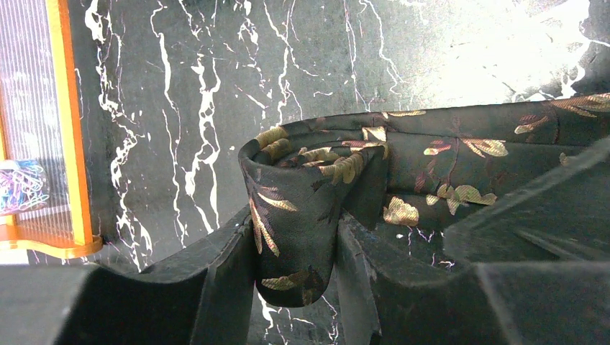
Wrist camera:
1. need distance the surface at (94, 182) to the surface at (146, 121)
11.5 cm
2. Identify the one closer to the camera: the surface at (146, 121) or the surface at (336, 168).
The surface at (336, 168)
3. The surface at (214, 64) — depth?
23.9 cm
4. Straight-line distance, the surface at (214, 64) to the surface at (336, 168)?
17.3 cm
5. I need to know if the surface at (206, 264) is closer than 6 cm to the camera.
No
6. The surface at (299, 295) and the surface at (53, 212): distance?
36.7 cm
